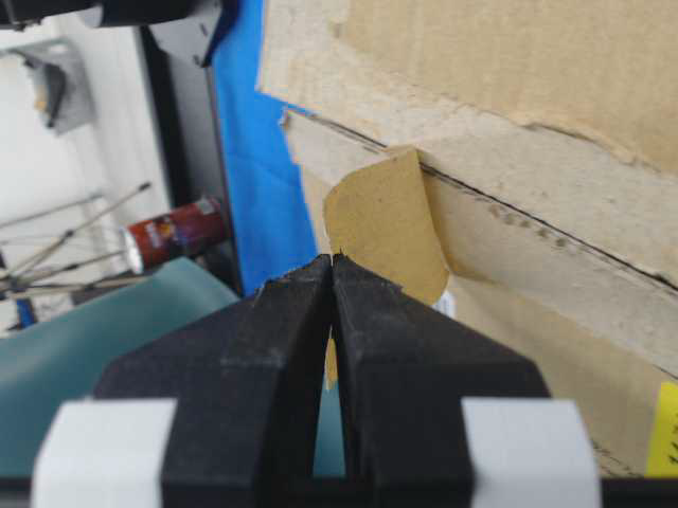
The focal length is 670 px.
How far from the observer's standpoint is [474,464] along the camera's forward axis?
62 mm

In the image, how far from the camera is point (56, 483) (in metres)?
0.061

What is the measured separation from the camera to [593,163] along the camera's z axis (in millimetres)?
160

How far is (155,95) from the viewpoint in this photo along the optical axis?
29.60 inches

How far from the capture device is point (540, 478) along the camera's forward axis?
0.202ft

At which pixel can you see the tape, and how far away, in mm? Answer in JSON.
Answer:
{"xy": [381, 217], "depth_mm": 193}

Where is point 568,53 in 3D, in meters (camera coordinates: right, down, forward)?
(0.057, -0.045, 0.157)

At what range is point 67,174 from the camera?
423.3 centimetres

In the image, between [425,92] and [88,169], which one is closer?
[425,92]

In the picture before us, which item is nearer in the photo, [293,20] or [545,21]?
[545,21]

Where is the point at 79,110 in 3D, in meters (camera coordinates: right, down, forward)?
(-1.362, -0.762, 3.777)

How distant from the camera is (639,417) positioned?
17.9cm

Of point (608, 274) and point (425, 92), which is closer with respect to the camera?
point (608, 274)

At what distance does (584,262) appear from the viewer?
0.572ft

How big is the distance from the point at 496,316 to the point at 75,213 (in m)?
4.210

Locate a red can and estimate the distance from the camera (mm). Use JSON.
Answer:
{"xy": [175, 232], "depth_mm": 723}

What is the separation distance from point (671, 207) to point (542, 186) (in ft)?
0.123

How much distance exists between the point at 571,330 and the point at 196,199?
2.179 feet
